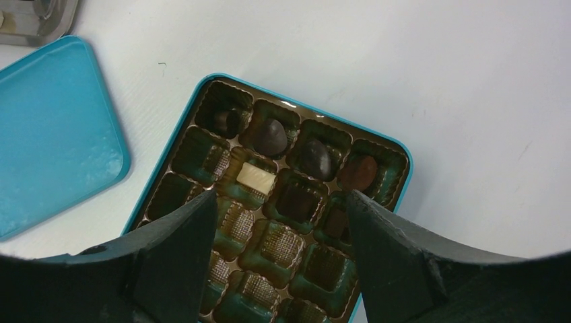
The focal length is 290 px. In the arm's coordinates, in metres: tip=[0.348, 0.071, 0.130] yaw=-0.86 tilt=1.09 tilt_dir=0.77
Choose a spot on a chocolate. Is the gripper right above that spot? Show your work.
Chocolate: pixel (270, 141)
Going straight down, the gripper lands at: (295, 204)
Offset right in the image ≈ -0.019 m
Offset up in the image ≈ 0.050 m
Image right, in the arm's axes = (cos(yaw), sin(yaw)) = (cos(-0.86), sin(-0.86)) = (0.652, -0.758)
Image up, in the arm's axes = (-sin(yaw), cos(yaw)) = (0.758, 0.652)
Move = offset right × image right + offset up × image up = -0.019 × (0.652, -0.758) + 0.050 × (0.758, 0.652) = (0.026, 0.047) m
Goal = tip + move = (0.348, 0.071) + (0.026, 0.047) = (0.374, 0.118) m
Length of the move = √(0.026² + 0.047²) = 0.054 m
Lined up (within 0.02 m)? 0.054 ≥ 0.02, so no
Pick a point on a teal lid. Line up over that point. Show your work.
Teal lid: pixel (64, 154)
Going straight down, the gripper lands at: (295, 204)
Offset right in the image ≈ -0.252 m
Offset up in the image ≈ 0.058 m
Image right, in the arm's axes = (cos(yaw), sin(yaw)) = (cos(-0.86), sin(-0.86)) = (0.652, -0.758)
Image up, in the arm's axes = (-sin(yaw), cos(yaw)) = (0.758, 0.652)
Move = offset right × image right + offset up × image up = -0.252 × (0.652, -0.758) + 0.058 × (0.758, 0.652) = (-0.120, 0.229) m
Goal = tip + move = (0.348, 0.071) + (-0.120, 0.229) = (0.228, 0.300) m
Length of the move = √((-0.120)² + 0.229²) = 0.259 m
Lined up before moving (within 0.02 m)? 0.259 ≥ 0.02, so no
